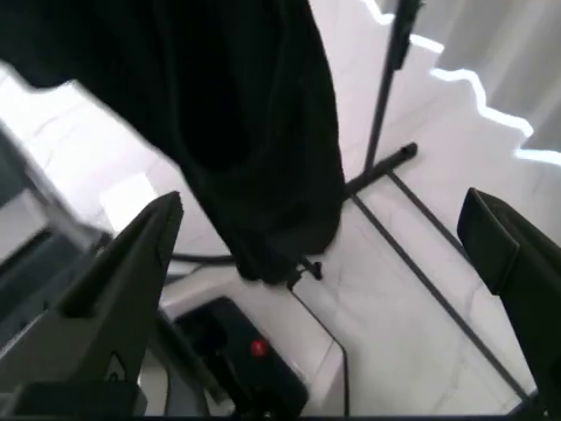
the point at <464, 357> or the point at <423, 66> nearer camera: The point at <464, 357>
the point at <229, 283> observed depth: 79.4 cm
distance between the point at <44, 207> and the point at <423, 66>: 129.3 cm
